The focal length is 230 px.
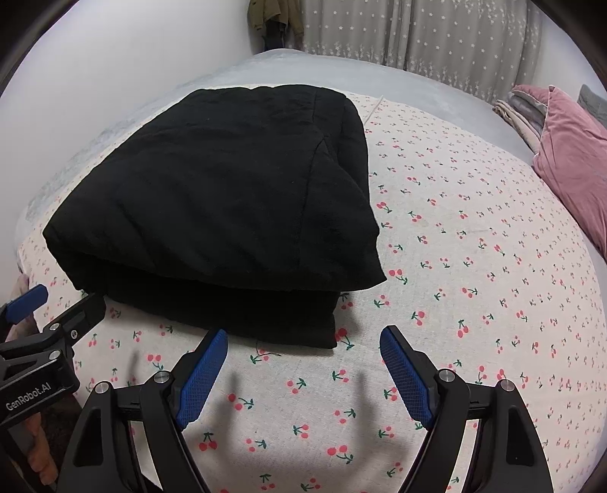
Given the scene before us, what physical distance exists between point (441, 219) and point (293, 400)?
229 mm

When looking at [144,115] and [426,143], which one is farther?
[144,115]

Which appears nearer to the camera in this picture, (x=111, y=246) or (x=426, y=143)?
(x=111, y=246)

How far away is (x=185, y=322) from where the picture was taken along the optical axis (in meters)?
0.16

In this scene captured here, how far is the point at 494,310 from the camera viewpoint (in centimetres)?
16.3

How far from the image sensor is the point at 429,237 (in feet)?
0.68

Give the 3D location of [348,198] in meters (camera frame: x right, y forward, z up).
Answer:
(0.022, 0.113, 0.032)

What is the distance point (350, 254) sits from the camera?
0.11 meters

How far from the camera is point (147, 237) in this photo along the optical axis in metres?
0.12

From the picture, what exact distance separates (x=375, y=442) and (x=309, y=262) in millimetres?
124

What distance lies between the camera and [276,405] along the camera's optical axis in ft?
0.42

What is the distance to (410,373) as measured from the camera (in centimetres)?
7.7

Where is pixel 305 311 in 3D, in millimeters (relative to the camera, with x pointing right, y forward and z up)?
(0, 153, -33)

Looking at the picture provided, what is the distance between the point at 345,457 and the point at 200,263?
0.15 metres

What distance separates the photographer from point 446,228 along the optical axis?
0.709ft

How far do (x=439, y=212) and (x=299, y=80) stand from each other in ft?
1.98
